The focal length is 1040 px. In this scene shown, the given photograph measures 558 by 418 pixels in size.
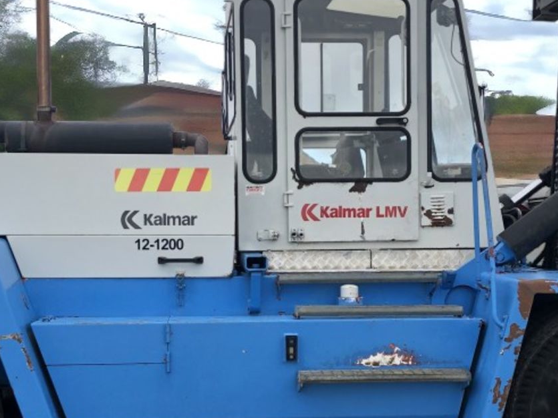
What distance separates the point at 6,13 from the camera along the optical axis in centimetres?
3795

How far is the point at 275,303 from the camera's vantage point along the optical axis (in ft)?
17.1

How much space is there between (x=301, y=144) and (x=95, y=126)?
1.07 meters

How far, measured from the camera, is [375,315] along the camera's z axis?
5119mm

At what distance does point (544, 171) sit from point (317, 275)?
6.70 feet

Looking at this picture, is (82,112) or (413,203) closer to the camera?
(413,203)

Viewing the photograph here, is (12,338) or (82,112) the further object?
(82,112)

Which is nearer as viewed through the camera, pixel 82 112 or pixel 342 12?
pixel 342 12

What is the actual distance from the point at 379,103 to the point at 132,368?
5.82 feet

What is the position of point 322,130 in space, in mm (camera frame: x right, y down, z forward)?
(215, -387, 5186)

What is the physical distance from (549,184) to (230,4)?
238 cm

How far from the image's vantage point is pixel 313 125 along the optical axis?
5.17 m

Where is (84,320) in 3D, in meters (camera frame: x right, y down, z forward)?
(-0.94, 0.54, 5.01)

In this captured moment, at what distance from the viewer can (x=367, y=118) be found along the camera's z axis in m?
5.19

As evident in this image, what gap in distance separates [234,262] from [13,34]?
29806mm

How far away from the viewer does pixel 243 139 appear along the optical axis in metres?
5.20

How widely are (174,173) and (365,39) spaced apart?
116 cm

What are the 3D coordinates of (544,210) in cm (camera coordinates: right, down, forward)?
(134, 1, 529)

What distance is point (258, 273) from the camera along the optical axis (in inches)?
204

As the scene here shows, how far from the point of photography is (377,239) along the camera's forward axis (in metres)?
5.23

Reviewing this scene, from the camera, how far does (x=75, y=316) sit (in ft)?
16.8
